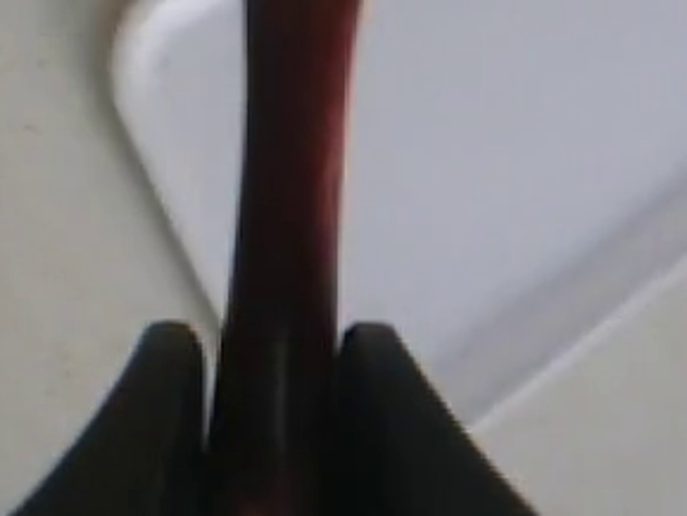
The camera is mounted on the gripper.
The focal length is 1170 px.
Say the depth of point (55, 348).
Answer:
34.5 centimetres
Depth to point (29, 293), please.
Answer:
33.6 centimetres
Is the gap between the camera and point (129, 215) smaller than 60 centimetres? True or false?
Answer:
true
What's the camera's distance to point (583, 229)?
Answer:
44.3 centimetres
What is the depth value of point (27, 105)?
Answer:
31.9 centimetres
